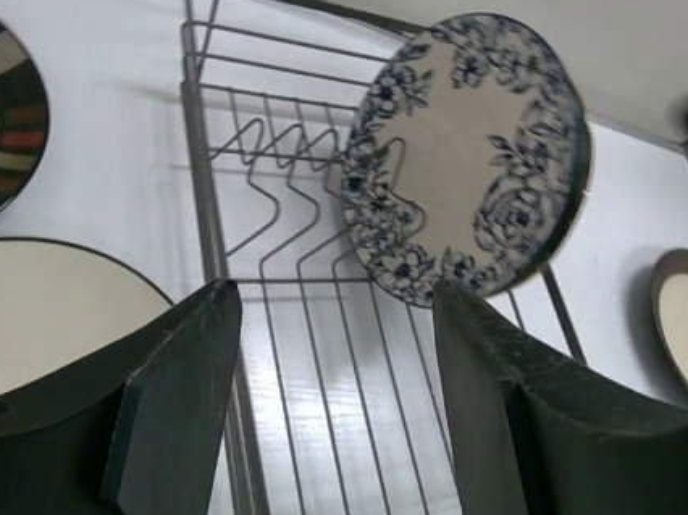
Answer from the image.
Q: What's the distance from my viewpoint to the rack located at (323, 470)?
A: The range from the camera to the rack located at (323, 470) is 42.6 cm.
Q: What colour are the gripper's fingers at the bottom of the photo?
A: Dark grey or black
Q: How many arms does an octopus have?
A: An octopus has eight arms.
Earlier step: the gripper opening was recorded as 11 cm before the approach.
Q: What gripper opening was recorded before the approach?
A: 11 cm
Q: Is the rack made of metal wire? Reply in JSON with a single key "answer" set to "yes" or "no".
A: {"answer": "yes"}
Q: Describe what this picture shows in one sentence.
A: A gripper's two dark fingers are over a metal wire dish rack holding plates with a floral pattern, with other dishes lying around it on a white surface.
